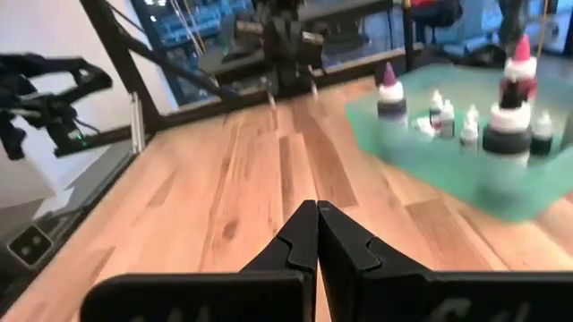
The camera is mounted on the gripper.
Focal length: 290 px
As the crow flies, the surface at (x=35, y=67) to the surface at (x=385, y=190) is 0.843 metres.
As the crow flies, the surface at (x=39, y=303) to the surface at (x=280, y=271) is 0.376 metres.
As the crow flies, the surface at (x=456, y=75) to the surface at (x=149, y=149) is 0.584 metres.
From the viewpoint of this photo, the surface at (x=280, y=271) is 0.058 metres away.
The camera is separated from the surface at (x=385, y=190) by 0.331 metres.
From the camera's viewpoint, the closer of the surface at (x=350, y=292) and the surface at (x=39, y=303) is the surface at (x=350, y=292).
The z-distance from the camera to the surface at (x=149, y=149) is 0.603 metres.
